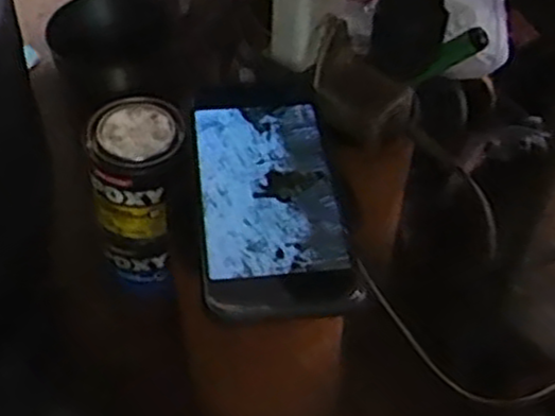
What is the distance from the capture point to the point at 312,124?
0.455m

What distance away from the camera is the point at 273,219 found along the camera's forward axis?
40.5 cm

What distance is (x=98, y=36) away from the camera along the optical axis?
1.898 feet

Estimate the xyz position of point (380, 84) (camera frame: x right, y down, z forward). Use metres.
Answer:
(0.065, -0.078, 0.497)

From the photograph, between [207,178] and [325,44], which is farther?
[325,44]

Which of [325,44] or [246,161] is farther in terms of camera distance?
[325,44]

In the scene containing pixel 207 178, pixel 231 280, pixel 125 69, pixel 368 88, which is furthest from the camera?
pixel 125 69

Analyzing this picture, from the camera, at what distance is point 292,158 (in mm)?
435

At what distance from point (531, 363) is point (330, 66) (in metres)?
0.242

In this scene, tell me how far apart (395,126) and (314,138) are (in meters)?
0.072

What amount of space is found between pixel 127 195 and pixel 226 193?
0.132 metres

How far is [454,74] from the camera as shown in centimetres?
64.8

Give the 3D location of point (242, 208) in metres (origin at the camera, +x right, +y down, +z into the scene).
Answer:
(-0.018, 0.000, 0.411)

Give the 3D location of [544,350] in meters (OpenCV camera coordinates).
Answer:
(0.178, 0.095, 0.526)

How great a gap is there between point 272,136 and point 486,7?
0.228m

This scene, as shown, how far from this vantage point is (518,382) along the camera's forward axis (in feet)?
1.802

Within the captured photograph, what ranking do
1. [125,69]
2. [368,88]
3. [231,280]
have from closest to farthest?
[231,280]
[368,88]
[125,69]

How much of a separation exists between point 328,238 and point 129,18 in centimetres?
27.4

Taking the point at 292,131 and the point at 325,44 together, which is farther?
the point at 325,44

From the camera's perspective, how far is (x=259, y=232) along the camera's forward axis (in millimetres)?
400

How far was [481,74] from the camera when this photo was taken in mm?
633

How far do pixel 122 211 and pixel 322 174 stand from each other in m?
0.173

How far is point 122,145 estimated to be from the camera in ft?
1.715
